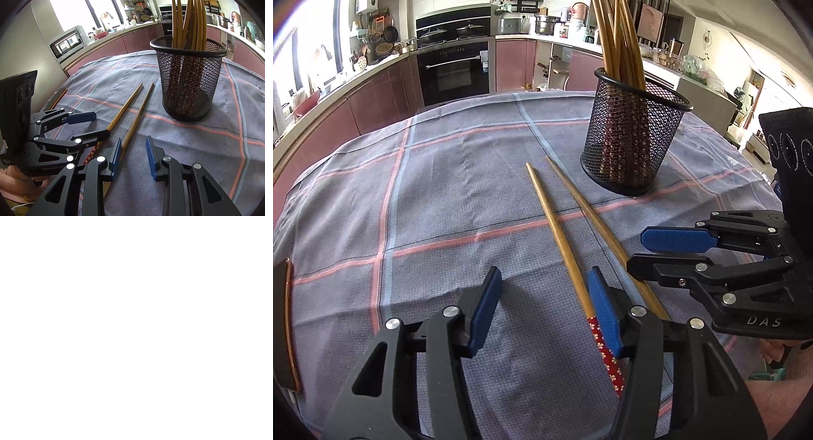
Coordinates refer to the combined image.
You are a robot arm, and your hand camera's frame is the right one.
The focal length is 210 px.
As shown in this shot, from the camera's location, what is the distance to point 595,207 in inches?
6.69

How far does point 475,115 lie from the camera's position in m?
0.248

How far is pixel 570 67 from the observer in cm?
109.3

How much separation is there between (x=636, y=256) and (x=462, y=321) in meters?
0.102

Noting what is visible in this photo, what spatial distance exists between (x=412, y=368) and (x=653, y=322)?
0.313ft

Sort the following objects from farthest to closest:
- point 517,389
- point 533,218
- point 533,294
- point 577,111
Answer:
point 577,111, point 533,218, point 533,294, point 517,389

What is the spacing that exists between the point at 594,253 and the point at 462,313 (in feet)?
0.320

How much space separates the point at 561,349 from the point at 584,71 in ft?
4.245

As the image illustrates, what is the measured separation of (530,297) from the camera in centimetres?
12.0

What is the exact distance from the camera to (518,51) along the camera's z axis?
164.8 centimetres

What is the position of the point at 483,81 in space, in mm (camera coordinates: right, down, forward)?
(-665, -1485, 1824)

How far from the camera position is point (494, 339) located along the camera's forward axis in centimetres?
10.1

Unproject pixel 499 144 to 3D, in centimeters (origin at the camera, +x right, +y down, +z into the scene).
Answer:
(-5.0, -8.2, 21.4)

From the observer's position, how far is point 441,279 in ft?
0.389

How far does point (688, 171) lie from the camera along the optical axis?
0.220m

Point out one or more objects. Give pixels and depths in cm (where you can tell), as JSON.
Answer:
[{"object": "tablecloth", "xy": [449, 176], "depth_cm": 17.8}, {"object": "dark phone", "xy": [283, 325]}, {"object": "black mesh holder", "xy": [634, 142]}]

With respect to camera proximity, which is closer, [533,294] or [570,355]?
[570,355]

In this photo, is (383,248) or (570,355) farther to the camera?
(383,248)
